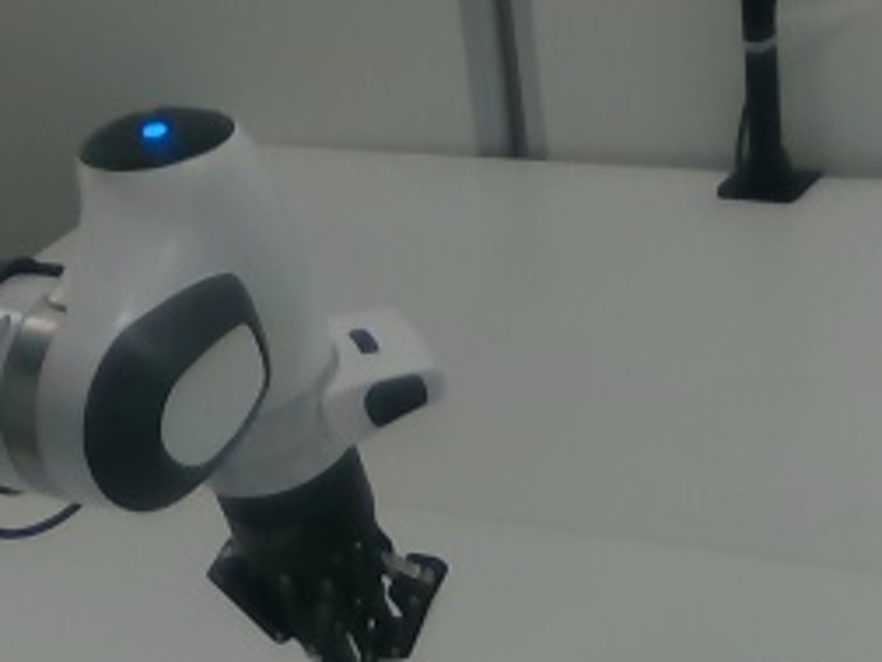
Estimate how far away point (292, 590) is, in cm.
109.7
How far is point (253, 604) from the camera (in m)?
1.13
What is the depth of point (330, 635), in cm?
114.8
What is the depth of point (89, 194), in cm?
90.7
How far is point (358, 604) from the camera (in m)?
1.10
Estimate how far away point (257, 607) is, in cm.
113.2
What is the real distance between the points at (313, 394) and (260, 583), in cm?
17.2
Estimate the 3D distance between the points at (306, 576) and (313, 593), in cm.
1.3
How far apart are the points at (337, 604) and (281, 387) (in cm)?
15.4
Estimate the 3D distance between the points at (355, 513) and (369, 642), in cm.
9.1
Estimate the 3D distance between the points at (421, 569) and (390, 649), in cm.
5.7
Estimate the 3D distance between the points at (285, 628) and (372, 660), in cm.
5.2
